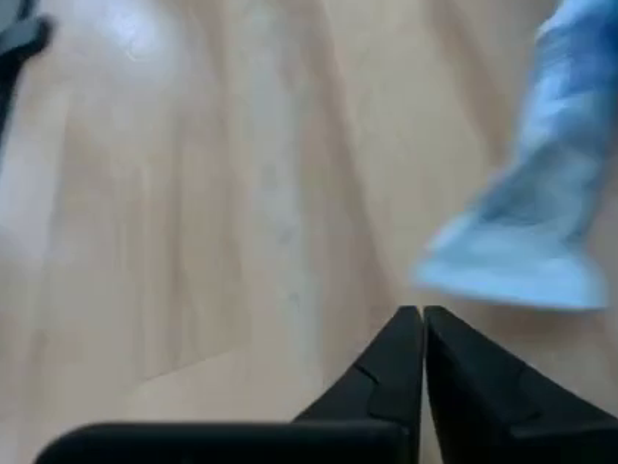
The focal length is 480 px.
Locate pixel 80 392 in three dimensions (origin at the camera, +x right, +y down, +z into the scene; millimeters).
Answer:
(-77, 55, 171)

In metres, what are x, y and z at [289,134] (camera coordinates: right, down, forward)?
(-0.006, -0.036, 0.177)

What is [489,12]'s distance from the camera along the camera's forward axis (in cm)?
15.7

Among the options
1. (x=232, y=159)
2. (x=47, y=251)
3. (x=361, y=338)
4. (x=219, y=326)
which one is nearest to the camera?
(x=361, y=338)

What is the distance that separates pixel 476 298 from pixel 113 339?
126 millimetres

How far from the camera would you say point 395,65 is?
167 millimetres

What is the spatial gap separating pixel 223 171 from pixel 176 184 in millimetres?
22

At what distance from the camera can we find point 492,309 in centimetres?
11.5

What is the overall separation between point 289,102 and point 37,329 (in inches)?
5.17

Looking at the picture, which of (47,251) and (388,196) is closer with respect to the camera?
(388,196)

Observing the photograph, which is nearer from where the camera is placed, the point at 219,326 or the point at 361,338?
the point at 361,338

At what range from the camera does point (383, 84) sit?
16.6 centimetres

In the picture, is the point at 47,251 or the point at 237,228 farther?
the point at 47,251

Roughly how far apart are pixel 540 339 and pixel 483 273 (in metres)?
0.02

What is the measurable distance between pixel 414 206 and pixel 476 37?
0.07 meters

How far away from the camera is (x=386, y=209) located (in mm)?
143

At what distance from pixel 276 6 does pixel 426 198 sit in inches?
5.06

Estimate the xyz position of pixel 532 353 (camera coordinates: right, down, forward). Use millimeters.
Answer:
(53, 29, 106)

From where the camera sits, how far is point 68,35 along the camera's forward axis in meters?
0.30

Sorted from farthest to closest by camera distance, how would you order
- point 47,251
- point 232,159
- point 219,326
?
point 47,251 → point 232,159 → point 219,326

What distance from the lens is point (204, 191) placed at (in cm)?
18.5

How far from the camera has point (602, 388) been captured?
0.315 feet

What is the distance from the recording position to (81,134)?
0.24 m
